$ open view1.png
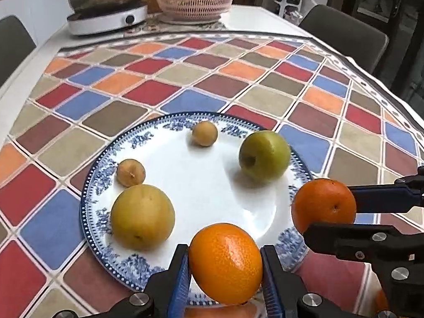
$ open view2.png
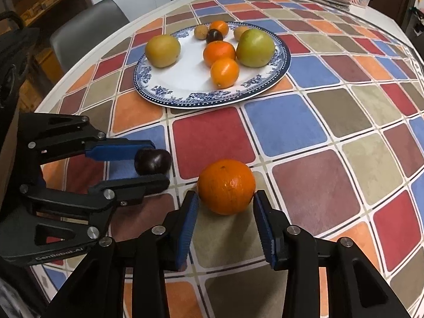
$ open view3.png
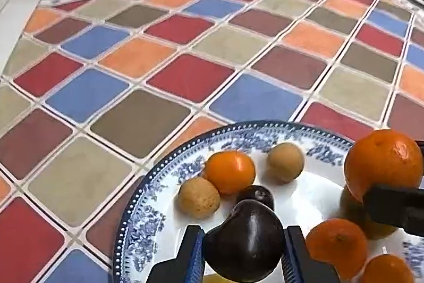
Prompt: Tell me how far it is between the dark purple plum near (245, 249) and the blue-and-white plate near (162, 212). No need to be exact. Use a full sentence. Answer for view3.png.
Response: The distance of the dark purple plum near (245, 249) from the blue-and-white plate near (162, 212) is about 0.12 metres.

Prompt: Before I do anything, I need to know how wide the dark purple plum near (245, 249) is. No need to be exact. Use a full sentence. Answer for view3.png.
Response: A gripper closing on the dark purple plum near (245, 249) needs an opening of about 0.03 metres.

